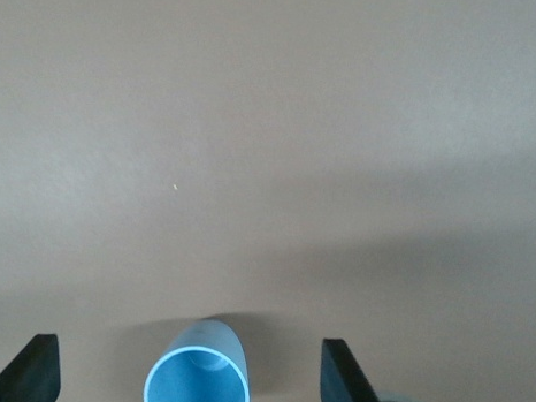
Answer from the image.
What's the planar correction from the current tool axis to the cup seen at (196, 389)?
Left by 0.011 m and down by 0.137 m.
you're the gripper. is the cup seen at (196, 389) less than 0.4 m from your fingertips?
Yes.
